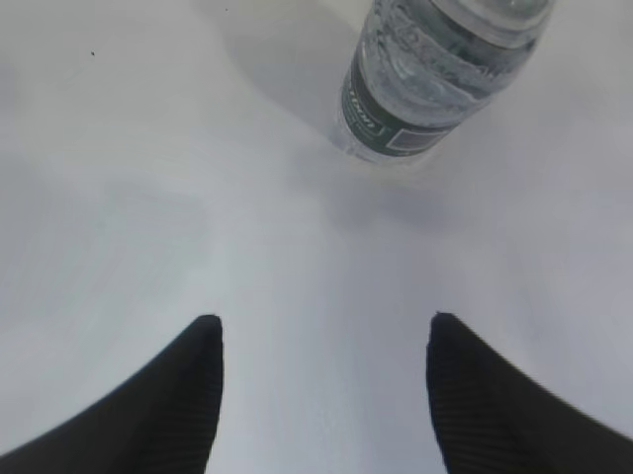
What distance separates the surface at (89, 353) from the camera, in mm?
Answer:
Approximately 250mm
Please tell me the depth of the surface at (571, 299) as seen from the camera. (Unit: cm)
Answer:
Approximately 27.3cm
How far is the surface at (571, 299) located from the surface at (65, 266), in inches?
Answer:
Approximately 10.8in
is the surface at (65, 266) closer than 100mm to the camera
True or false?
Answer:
False
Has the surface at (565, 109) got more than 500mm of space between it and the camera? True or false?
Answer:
False
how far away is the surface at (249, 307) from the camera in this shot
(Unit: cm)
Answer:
Approximately 25.8cm
